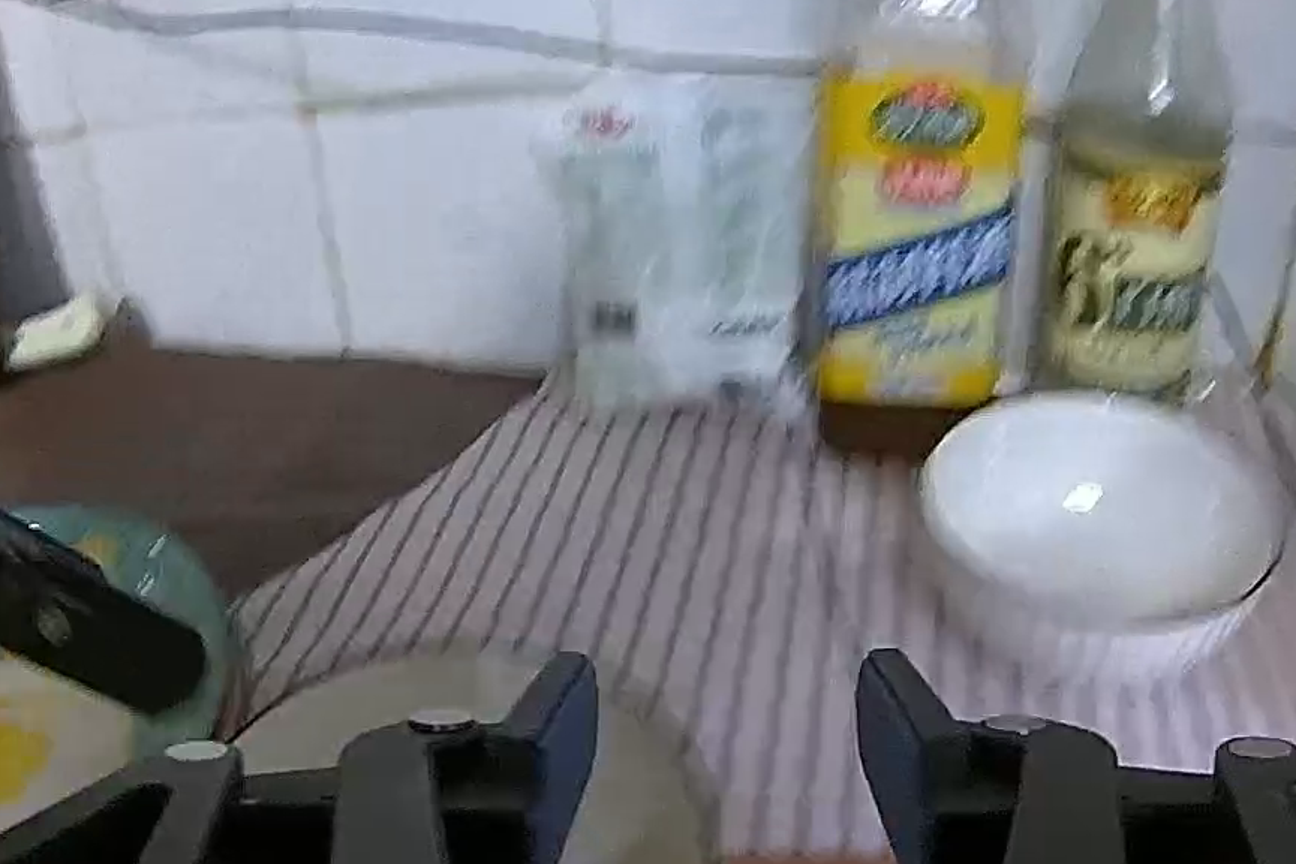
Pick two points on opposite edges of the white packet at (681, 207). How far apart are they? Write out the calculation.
Physical span ≈ 13.6 cm
Endpoints: (681, 75), (681, 402)
Span in pixels = 402 - 75 = 327 px
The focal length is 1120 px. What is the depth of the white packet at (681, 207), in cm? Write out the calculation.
Depth = focal length × physical span / span in pixels = 1120 × 13.6 / 327 = 46.6 cm
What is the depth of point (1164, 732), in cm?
32.5
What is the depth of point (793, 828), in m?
0.30
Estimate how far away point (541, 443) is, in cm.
46.6
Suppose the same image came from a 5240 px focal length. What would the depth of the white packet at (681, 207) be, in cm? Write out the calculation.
Depth = focal length × physical span / span in pixels = 5240 × 13.6 / 327 = 217.9 cm
